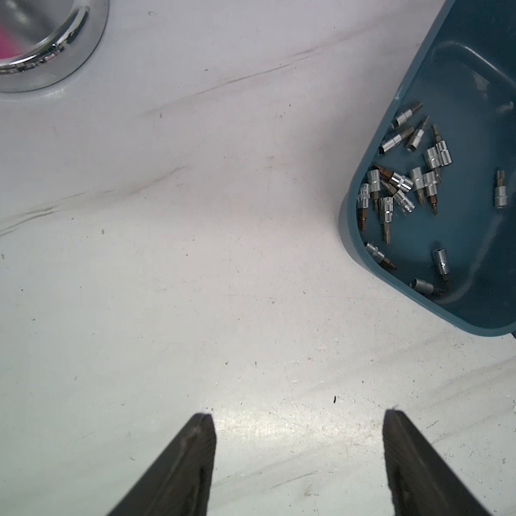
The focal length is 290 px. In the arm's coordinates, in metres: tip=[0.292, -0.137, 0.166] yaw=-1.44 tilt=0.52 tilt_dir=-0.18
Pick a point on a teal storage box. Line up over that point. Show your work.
Teal storage box: pixel (501, 49)
Going straight down, the gripper lands at: (253, 326)
Gap right in the image ≈ 0.226 m
Gap up in the image ≈ 0.236 m
Image right, in the arm's axes = (cos(yaw), sin(yaw)) = (cos(-1.44), sin(-1.44)) = (0.130, -0.991)
Image up, in the arm's axes = (-sin(yaw), cos(yaw)) = (0.991, 0.130)
Move = gap right × image right + gap up × image up = 0.226 × (0.130, -0.991) + 0.236 × (0.991, 0.130) = (0.263, -0.193) m
Goal = tip + move = (0.292, -0.137) + (0.263, -0.193) = (0.555, -0.330) m
Distance to move = √(0.263² + (-0.193)²) = 0.326 m
Lined up already (within 0.02 m)? 0.326 ≥ 0.02, so no
